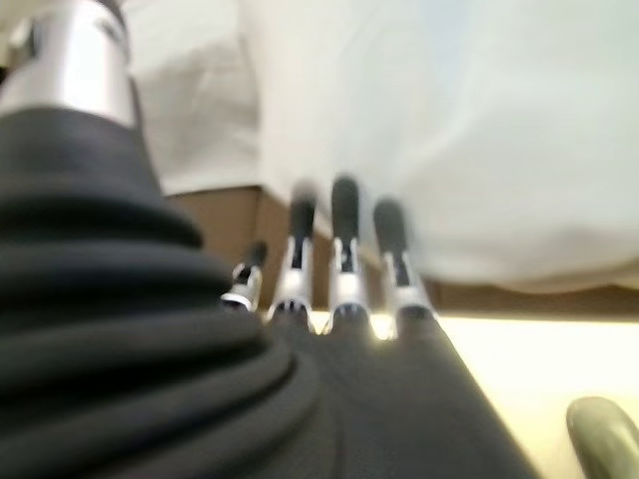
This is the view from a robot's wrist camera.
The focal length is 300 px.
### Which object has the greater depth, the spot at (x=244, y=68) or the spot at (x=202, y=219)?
the spot at (x=202, y=219)

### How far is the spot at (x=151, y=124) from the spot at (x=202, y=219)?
9.9 centimeters

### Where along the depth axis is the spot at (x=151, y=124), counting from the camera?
27.8 centimeters

